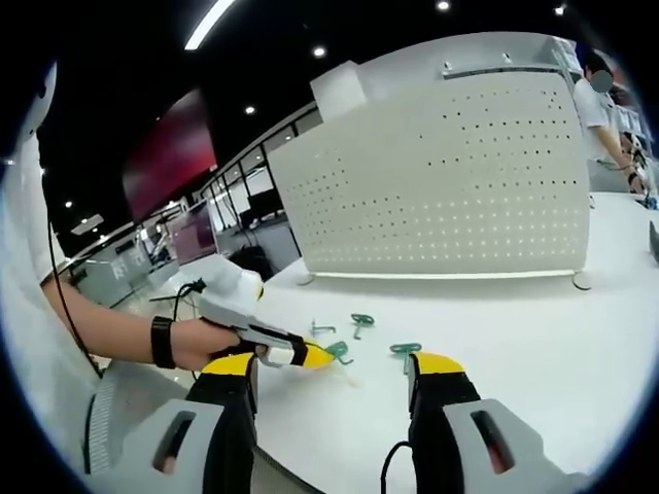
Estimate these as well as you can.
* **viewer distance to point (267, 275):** 266 centimeters
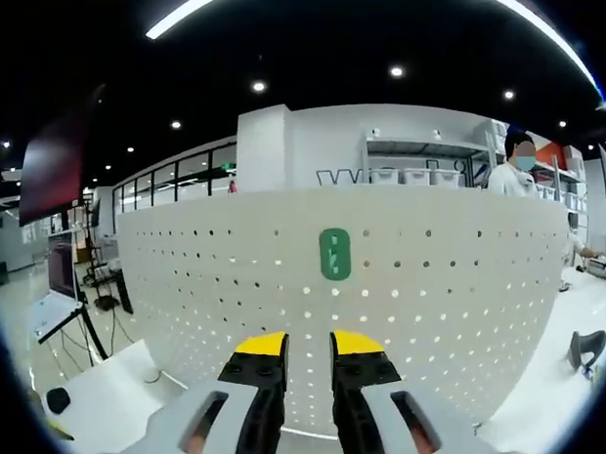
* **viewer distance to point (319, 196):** 17 centimeters
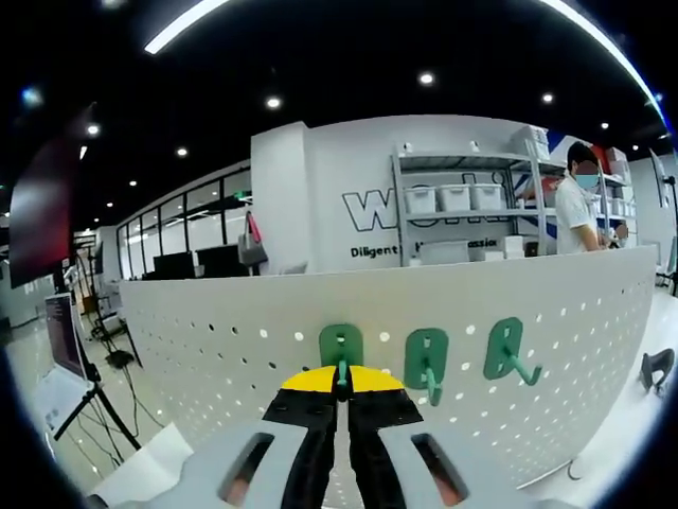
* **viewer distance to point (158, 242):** 380 centimeters
